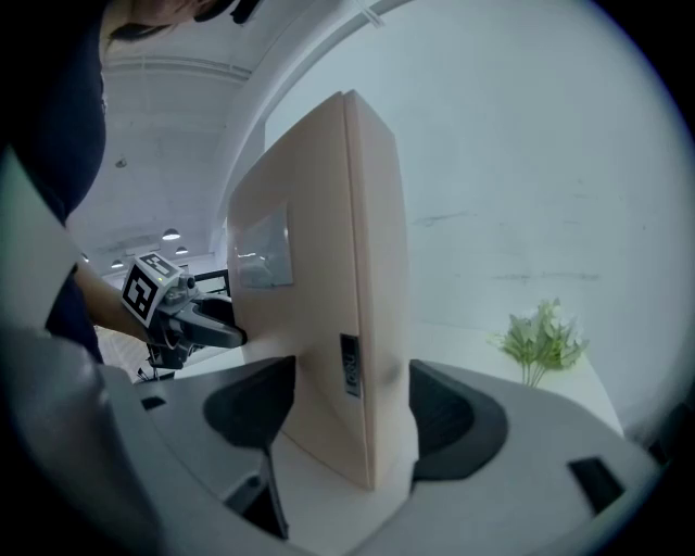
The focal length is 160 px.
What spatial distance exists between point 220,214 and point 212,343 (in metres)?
3.825

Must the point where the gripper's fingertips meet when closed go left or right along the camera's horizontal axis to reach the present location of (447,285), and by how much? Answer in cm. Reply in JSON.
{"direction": "right", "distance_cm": 26.8}

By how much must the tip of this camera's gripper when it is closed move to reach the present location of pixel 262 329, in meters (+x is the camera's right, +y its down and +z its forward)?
(-0.062, -0.012, 0.010)

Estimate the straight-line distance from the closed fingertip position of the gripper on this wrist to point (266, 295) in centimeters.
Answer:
6.5

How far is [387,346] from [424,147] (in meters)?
0.523

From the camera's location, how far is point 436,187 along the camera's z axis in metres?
0.371

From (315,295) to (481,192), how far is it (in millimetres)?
449

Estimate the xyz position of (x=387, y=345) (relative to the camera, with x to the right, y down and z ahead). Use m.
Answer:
(0.018, 0.033, 0.074)

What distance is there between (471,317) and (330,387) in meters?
0.436

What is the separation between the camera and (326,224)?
72 mm

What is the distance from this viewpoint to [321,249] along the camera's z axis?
0.075m

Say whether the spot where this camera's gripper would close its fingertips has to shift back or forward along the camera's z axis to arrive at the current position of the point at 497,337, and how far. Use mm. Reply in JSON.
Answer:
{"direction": "forward", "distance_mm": 154}

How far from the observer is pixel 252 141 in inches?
45.11

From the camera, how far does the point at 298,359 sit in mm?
96

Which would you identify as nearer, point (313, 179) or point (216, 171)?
point (313, 179)

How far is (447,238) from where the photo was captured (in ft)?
1.241

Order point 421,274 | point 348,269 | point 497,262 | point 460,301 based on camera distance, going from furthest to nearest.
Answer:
point 421,274 > point 460,301 > point 497,262 > point 348,269

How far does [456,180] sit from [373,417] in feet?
1.586

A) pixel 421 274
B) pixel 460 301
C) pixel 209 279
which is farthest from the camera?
pixel 209 279

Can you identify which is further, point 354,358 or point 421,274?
point 421,274

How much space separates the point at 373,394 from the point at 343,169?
10.6 centimetres

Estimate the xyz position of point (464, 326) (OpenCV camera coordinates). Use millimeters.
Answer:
(308, 132, 379)

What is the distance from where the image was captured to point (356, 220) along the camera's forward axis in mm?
64

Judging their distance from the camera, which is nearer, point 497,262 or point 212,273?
point 497,262

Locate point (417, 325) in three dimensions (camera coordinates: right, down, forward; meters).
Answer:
(0.203, 0.144, 0.460)

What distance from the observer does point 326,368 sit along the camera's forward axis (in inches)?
3.21

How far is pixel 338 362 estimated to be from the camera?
76 mm
